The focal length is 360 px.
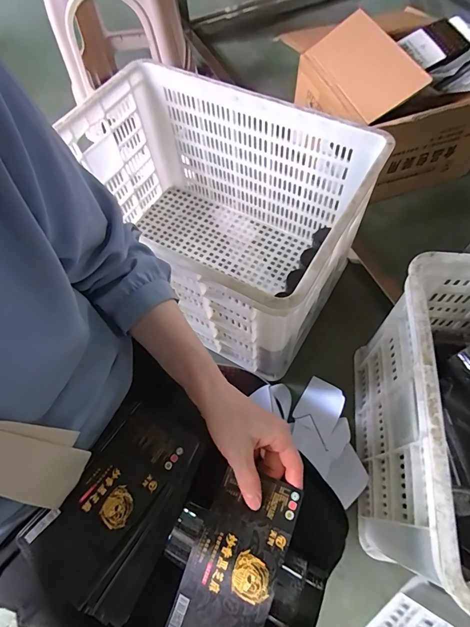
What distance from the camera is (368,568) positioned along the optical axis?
2.099 ft

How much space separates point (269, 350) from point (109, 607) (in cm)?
43.6

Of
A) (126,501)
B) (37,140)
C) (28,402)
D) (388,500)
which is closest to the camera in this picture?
(37,140)

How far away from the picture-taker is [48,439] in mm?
352

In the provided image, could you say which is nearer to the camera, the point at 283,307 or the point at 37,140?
the point at 37,140

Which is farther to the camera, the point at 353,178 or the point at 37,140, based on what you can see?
the point at 353,178

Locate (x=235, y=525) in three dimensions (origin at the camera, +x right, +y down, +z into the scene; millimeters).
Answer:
(1, 214, 363)

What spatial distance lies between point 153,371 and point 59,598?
0.235 meters

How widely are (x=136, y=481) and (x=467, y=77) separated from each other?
3.665ft

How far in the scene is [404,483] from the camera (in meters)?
0.526

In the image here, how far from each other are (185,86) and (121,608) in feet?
2.951

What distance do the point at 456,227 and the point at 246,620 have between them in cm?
102.0

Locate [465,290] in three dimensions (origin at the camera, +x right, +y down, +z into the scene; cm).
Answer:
(37.4, -3.7, 58.4)

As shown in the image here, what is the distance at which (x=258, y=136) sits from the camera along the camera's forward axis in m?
0.789

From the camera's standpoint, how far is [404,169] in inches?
36.28

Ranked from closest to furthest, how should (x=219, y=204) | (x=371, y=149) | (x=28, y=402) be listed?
(x=28, y=402)
(x=371, y=149)
(x=219, y=204)

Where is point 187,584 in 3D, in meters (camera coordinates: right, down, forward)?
(-0.046, 0.262, 0.348)

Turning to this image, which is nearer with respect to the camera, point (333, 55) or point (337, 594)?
point (337, 594)

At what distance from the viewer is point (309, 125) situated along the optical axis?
705 millimetres

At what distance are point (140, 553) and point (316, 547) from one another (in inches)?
7.41

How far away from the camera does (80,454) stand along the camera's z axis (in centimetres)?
38.8

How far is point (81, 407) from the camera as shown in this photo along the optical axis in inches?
15.50

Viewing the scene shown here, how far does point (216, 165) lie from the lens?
931 millimetres
